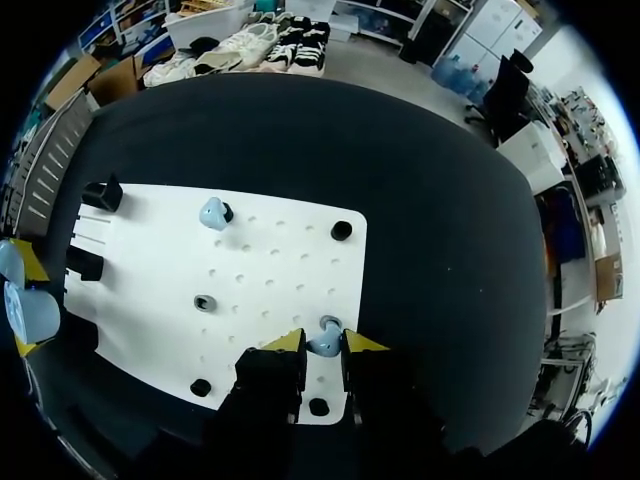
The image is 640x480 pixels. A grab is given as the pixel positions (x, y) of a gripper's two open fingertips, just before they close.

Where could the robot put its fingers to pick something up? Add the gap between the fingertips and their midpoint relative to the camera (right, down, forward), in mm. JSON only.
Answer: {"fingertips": [[197, 226], [251, 224]], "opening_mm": 38, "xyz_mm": [-65, -16, 124]}

